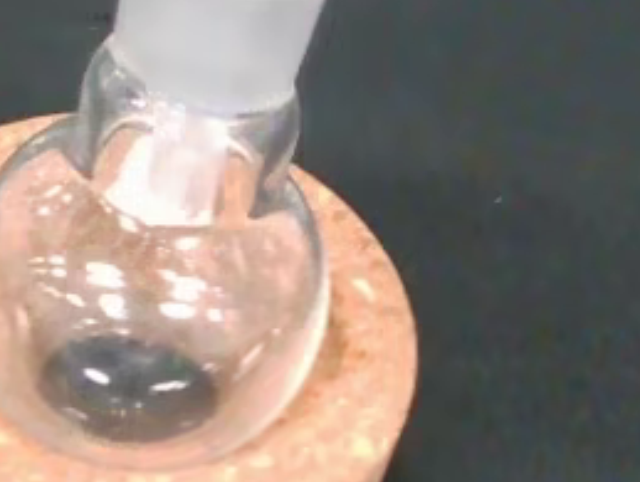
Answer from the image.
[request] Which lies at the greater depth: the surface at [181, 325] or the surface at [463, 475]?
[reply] surface at [463, 475]
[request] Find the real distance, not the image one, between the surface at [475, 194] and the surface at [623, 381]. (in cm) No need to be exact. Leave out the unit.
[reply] 5
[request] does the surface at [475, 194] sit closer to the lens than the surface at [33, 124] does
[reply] No.
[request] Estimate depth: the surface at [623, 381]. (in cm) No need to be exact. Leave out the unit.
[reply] 26
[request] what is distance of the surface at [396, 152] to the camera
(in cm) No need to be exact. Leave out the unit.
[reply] 28
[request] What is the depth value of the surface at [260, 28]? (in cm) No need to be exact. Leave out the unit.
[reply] 16
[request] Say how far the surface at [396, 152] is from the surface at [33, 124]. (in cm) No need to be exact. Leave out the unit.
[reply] 8
